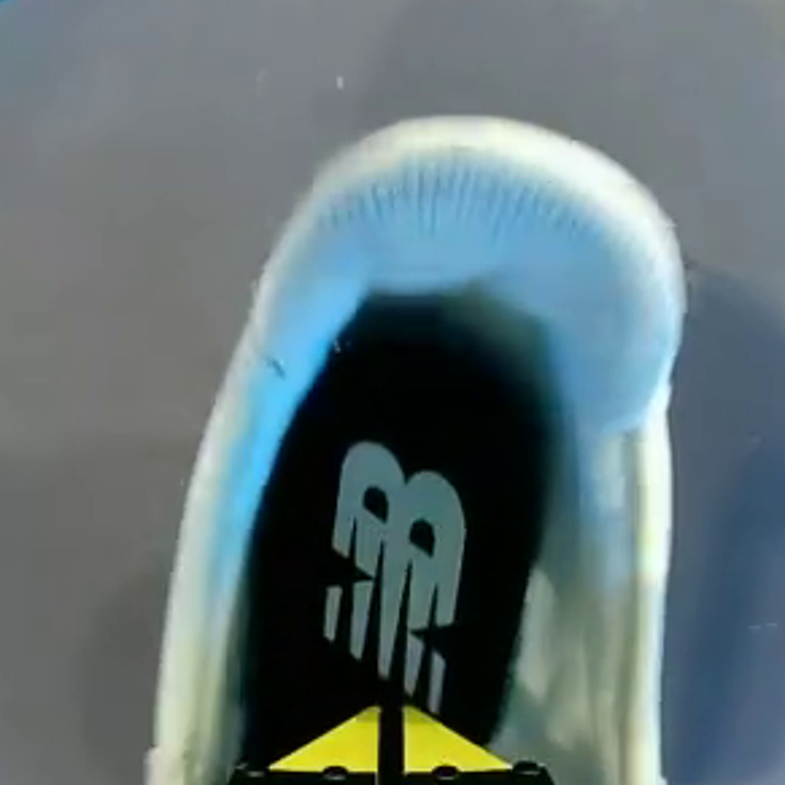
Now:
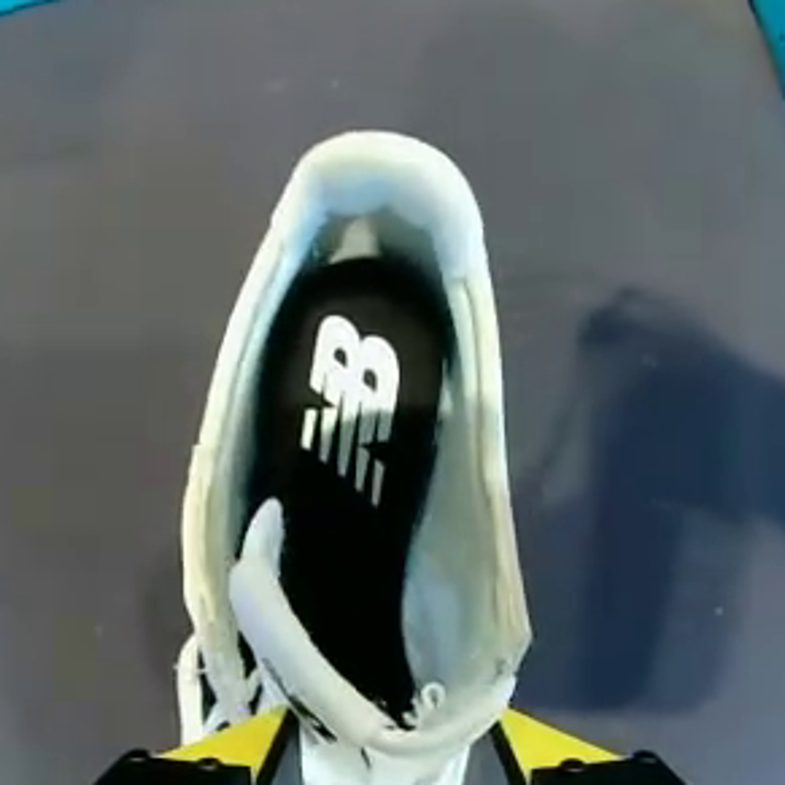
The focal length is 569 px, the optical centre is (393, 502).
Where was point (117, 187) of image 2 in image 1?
[63, 228]
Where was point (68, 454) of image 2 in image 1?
[21, 584]
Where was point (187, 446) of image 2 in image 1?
[168, 578]
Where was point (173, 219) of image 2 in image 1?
[134, 269]
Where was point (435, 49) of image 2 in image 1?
[460, 43]
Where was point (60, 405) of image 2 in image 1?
[6, 521]
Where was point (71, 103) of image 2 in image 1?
[12, 124]
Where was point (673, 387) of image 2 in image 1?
[763, 465]
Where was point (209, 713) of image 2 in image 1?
out of view
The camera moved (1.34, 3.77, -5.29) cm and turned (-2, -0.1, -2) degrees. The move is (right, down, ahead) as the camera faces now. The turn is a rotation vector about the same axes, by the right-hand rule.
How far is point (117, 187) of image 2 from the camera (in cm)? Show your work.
Match in image 1: (63, 228)
Lens distortion: too large to triangulate
Depth by eye: about 21.1 cm
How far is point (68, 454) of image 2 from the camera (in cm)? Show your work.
Match in image 1: (21, 584)
Lens distortion: too large to triangulate
Depth by eye: about 21.2 cm
